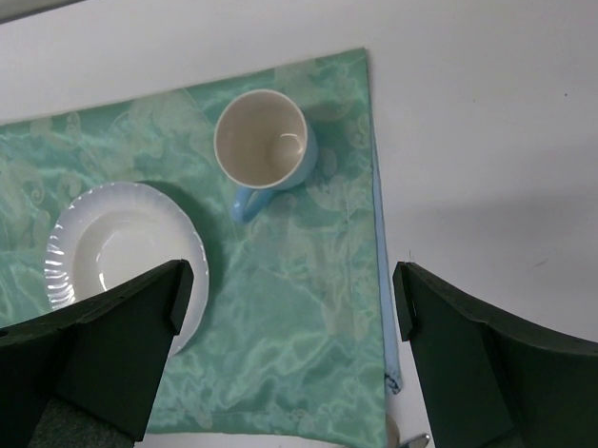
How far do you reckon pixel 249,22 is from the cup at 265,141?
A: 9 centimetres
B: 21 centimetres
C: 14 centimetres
C: 14 centimetres
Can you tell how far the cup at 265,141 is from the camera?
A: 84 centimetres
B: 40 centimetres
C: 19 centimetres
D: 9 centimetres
B: 40 centimetres
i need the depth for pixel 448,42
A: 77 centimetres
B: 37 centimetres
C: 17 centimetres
B: 37 centimetres
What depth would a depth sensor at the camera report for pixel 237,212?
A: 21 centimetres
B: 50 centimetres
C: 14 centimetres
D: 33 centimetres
D: 33 centimetres
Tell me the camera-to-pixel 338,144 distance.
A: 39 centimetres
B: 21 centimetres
A: 39 centimetres
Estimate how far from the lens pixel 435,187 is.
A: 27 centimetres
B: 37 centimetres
B: 37 centimetres
